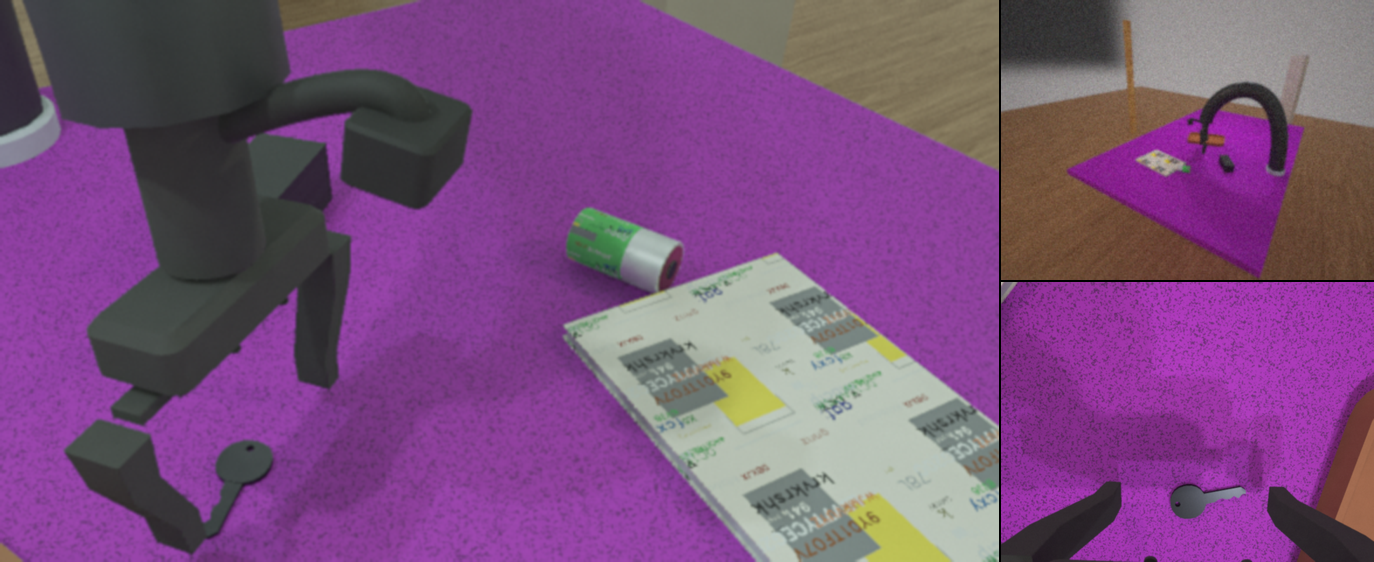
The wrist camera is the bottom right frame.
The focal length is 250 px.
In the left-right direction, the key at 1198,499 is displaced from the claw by 0.3 cm to the right.
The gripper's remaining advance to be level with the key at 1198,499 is 1.4 cm.
